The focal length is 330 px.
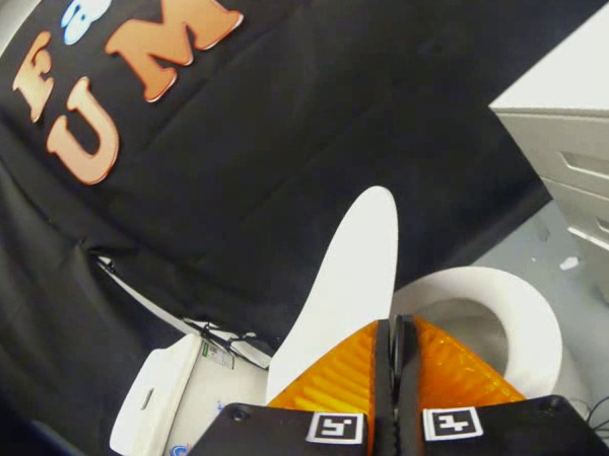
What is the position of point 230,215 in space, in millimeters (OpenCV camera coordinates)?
(-238, -40, 1032)

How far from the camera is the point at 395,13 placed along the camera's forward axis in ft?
2.448

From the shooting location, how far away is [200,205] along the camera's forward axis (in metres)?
1.016

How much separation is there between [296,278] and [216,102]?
27.79 inches

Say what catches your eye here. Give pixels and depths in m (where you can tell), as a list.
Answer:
- white toilet lid (352, 287)
- black cloth wall (344, 64): 0.823 m
- white tank (156, 398)

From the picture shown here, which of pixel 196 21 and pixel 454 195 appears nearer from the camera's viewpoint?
pixel 196 21

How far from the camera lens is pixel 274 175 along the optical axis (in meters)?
0.975

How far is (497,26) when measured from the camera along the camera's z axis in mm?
698

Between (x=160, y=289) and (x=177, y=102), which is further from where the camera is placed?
(x=160, y=289)

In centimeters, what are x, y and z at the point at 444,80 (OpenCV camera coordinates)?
(39.4, -49.8, 80.5)

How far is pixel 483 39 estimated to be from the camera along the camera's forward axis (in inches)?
28.59

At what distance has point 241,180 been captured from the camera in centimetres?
98.3

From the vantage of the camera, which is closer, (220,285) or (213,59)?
(213,59)

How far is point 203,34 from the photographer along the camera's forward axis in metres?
0.780

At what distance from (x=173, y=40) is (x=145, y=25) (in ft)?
0.454

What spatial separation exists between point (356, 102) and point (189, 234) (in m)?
0.724

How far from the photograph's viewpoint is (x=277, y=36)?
0.790 metres

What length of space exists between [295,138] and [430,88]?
43.6 centimetres
